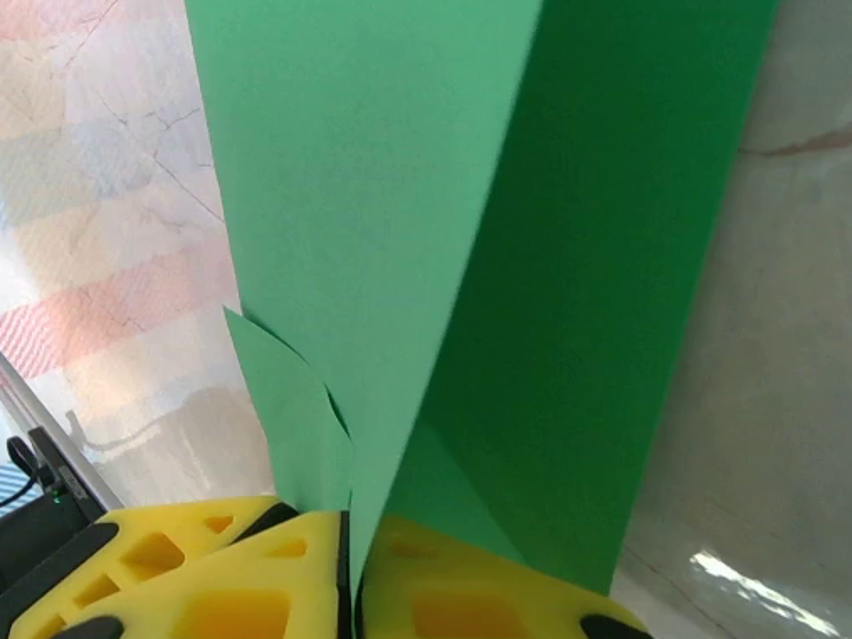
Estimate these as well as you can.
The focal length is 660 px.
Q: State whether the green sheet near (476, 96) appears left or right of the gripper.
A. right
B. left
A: A. right
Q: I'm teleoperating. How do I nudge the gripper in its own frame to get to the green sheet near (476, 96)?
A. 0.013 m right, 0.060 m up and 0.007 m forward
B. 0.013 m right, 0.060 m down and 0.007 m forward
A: A. 0.013 m right, 0.060 m up and 0.007 m forward
